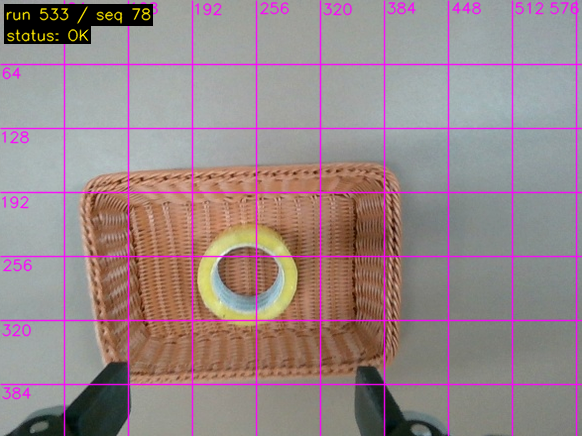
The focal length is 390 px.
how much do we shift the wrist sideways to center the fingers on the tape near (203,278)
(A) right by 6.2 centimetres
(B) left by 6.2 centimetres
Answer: (B) left by 6.2 centimetres
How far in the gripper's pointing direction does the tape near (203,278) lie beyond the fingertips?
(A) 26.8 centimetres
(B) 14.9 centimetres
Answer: (A) 26.8 centimetres
